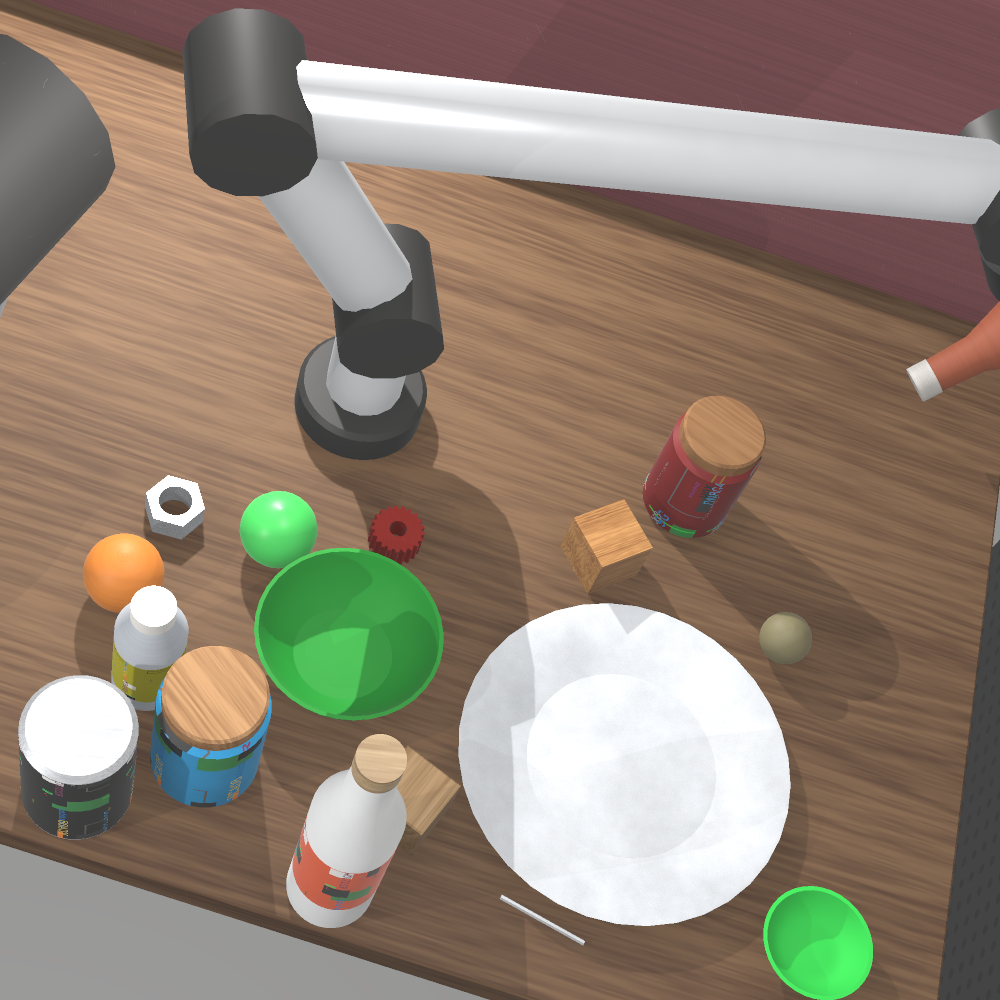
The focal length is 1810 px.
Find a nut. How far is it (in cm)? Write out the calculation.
Pixel: (178, 493)
Edges: (146, 499), (203, 515)
Apparent span = sqrt((203 - 146)^2 + (515 - 499)^2) = 59 px
Real span: about 4.3 cm
Depth = focal length * real span / apparent span = 1810 * 4.3 / 59 = 131.9 cm
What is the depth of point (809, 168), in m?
1.189
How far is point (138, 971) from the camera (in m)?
1.963
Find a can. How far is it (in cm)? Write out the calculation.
Pixel: (77, 756)
Edges: (19, 757), (135, 757)
Apparent span = 135 - 19 = 116 px
Real span: about 7.1 cm
Depth = focal length * real span / apparent span = 1810 * 7.1 / 116 = 110.8 cm
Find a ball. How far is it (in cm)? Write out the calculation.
Pixel: (121, 570)
Edges: (87, 590), (155, 548)
Apparent span = sqrt((155 - 87)^2 + (590 - 548)^2) = 80 px
Real span: about 5.5 cm
Depth = focal length * real span / apparent span = 1810 * 5.5 / 80 = 124.4 cm
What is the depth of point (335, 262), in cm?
121.4
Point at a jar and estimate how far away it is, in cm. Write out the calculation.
Pixel: (704, 466)
Edges: (668, 531), (741, 402)
Apparent span = sqrt((741 - 668)^2 + (531 - 402)^2) = 148 px
Real span: about 12.1 cm
Depth = focal length * real span / apparent span = 1810 * 12.1 / 148 = 148.0 cm
